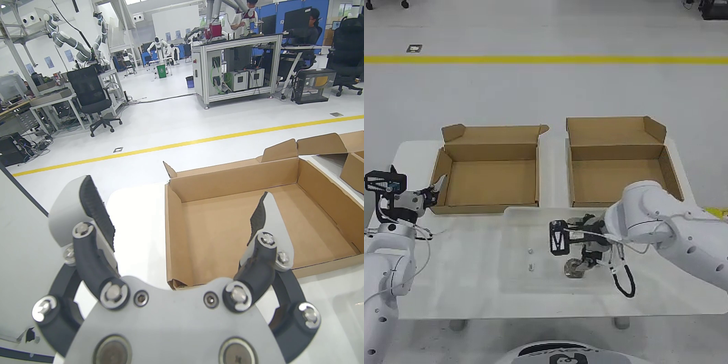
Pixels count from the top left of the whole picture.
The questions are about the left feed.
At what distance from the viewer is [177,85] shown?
14.413 feet

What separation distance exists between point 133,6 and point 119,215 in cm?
751.0

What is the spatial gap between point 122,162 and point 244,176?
6.076 feet

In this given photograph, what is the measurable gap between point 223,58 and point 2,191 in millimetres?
3499

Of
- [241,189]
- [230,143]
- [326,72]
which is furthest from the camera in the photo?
[326,72]

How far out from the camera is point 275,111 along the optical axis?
8.053 feet

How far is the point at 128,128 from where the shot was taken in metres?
2.829

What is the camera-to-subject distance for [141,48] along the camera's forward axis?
5.826 metres

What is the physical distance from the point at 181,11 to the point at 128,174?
617.1cm

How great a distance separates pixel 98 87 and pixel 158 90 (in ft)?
6.395

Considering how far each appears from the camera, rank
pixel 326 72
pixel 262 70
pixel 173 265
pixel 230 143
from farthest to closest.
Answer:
pixel 262 70, pixel 326 72, pixel 230 143, pixel 173 265

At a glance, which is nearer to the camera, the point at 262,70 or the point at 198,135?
the point at 198,135

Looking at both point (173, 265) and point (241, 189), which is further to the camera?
point (241, 189)

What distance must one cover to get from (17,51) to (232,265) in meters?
5.509

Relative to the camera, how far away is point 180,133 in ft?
7.750

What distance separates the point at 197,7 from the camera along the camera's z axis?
15.635 ft

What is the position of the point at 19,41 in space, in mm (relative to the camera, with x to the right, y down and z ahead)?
(-3352, -2915, 2900)

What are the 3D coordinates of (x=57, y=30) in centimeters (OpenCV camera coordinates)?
(-214.3, -263.2, 254.1)

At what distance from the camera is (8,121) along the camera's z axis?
2.606 metres

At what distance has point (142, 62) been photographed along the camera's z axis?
6059 millimetres

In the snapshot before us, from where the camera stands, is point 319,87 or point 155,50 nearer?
point 319,87

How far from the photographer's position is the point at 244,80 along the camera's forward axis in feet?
9.033

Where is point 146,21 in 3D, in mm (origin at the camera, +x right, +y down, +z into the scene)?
(-1198, -5414, 5276)
